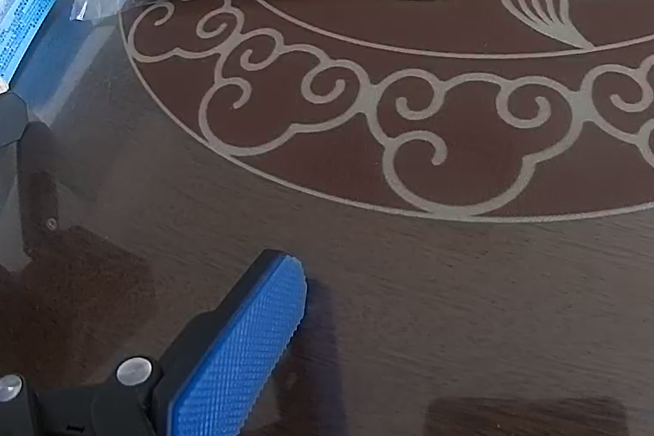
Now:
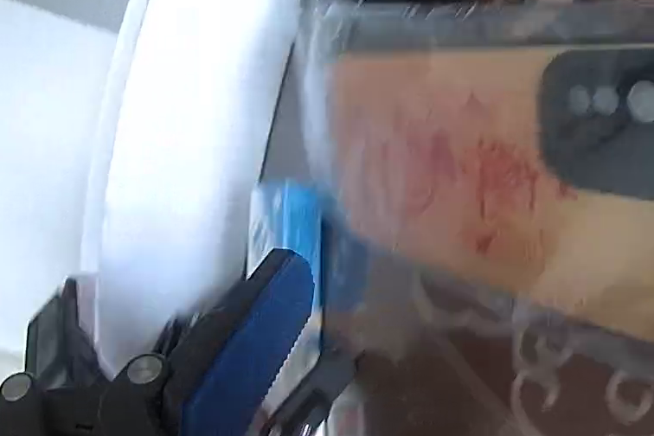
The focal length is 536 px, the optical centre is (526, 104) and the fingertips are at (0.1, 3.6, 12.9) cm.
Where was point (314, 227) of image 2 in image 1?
[50, 0]
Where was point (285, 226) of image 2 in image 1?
out of view
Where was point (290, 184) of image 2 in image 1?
out of view
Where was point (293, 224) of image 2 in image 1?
out of view
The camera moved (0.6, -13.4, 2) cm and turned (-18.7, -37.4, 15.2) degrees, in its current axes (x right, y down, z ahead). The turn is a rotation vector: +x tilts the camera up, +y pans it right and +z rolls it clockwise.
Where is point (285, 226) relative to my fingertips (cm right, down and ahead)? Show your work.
Same point in image 1: out of view, so can't triangulate
Depth ≈ 23.3 cm
Right of the camera ≈ -11.5 cm
Down from the camera ≈ 5.8 cm
From the fingertips = (right, down, depth) − fingertips = (-11.5, 5.8, 23.3) − (0.1, 3.6, 12.9) = (-11.6, 2.2, 10.4) cm
Would the fingertips close on that exact spot? no
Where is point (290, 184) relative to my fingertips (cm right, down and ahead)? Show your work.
Same point in image 1: out of view, so can't triangulate
Depth ≈ 23.7 cm
Right of the camera ≈ -11.3 cm
Down from the camera ≈ 3.8 cm
From the fingertips = (right, down, depth) − fingertips = (-11.3, 3.8, 23.7) − (0.1, 3.6, 12.9) = (-11.4, 0.2, 10.8) cm
Would the fingertips close on that exact spot? no
